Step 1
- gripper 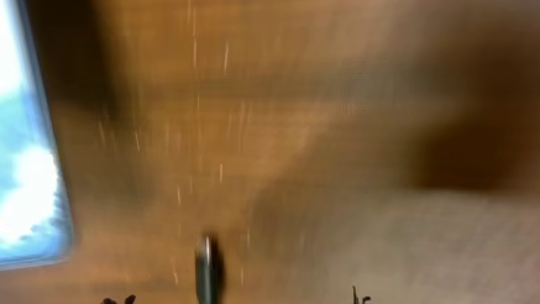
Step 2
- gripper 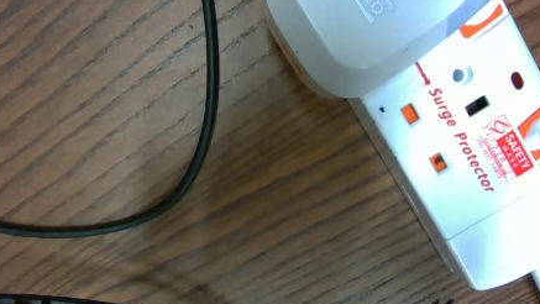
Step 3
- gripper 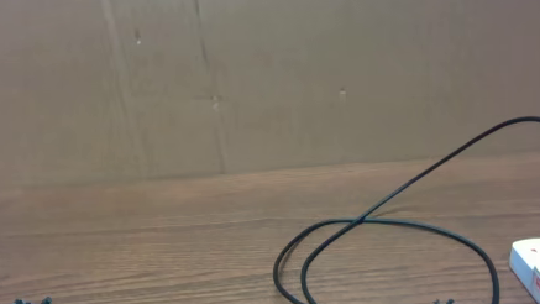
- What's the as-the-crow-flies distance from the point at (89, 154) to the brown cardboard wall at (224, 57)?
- 28.8 centimeters
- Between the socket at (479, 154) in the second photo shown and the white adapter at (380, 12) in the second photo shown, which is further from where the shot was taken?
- the socket
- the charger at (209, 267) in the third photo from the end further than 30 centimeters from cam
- no
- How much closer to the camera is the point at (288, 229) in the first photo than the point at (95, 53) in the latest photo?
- 46.0 centimeters
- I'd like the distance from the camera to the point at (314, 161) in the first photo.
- 13.7 centimeters
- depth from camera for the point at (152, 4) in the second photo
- 16.8 centimeters
